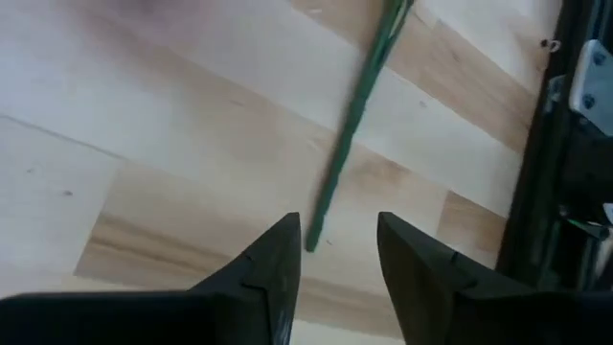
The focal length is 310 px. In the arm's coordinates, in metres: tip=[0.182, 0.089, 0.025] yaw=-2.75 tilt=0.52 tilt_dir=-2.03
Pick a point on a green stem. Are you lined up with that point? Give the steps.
Green stem: at (347, 134)
Where the gripper would land: (303, 212)
Error right in the picture ≈ 0.023 m
Error up in the picture ≈ 0.037 m
Picture right, in the arm's axes = (cos(yaw), sin(yaw)) = (cos(-2.75), sin(-2.75)) = (-0.924, -0.382)
Picture up, in the arm's axes = (-sin(yaw), cos(yaw)) = (0.382, -0.924)
Move = error right × picture right + error up × picture up = 0.023 × (-0.924, -0.382) + 0.037 × (0.382, -0.924) = (-0.007, -0.043) m
Goal = tip + move = (0.182, 0.089) + (-0.007, -0.043) = (0.175, 0.046) m
Length of the move = √((-0.007)² + (-0.043)²) = 0.044 m
Lined up (within 0.02 m)? 0.044 ≥ 0.02, so no
